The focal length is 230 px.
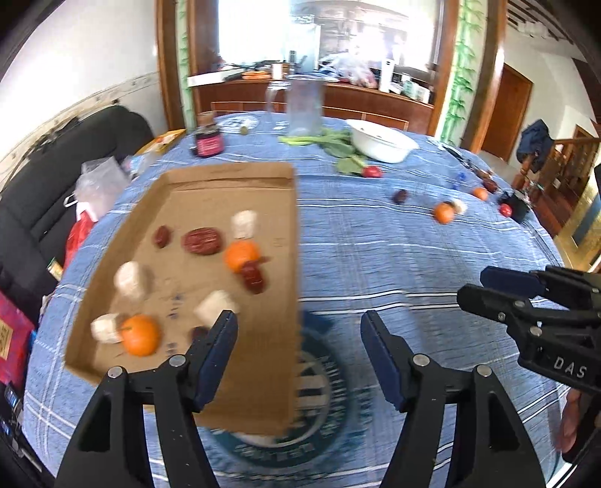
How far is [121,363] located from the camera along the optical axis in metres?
0.143

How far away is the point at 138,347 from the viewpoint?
0.139 meters

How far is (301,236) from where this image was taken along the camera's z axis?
262 millimetres

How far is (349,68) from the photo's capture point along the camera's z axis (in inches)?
29.71

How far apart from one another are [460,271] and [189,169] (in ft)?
1.296

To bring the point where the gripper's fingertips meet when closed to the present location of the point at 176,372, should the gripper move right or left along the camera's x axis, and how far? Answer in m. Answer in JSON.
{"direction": "left", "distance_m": 0.042}

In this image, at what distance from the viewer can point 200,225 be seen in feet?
0.864

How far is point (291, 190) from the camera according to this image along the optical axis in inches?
12.55

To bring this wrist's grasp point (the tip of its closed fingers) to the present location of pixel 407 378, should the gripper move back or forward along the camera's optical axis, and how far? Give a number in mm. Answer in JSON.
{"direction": "back", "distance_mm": 65}

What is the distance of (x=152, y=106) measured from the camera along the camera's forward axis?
1.046m

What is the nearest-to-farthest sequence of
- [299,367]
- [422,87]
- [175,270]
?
[299,367] < [175,270] < [422,87]

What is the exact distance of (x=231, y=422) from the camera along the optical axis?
0.342 ft

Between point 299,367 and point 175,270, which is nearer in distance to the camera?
point 299,367

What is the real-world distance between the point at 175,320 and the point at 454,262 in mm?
319

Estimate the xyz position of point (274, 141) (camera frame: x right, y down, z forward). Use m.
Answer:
(-0.055, -0.239, 0.452)

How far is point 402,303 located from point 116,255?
12.22 inches

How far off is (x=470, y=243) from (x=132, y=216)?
18.28 inches

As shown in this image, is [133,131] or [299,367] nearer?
[299,367]

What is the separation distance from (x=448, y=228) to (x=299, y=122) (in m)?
0.350

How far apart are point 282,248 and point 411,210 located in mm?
205

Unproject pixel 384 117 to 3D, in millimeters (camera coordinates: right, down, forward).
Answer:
(372, -591, 832)

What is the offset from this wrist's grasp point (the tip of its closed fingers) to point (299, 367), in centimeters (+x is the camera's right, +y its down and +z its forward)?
(0.1, 5.5, 3.5)

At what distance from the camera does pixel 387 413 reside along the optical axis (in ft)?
0.448

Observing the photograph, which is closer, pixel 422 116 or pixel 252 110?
pixel 422 116

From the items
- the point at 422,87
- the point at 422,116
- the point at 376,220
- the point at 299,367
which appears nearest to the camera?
the point at 299,367

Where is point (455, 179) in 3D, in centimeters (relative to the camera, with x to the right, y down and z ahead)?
(34.6, -16.2, 40.9)

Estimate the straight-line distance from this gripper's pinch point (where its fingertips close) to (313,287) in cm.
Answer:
8.7
